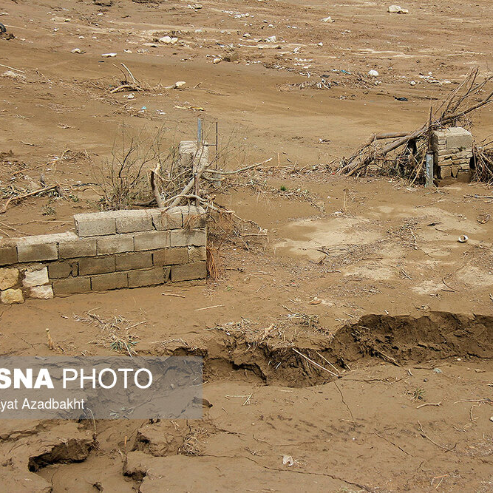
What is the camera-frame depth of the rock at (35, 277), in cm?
555.9
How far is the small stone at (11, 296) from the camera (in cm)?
552.0
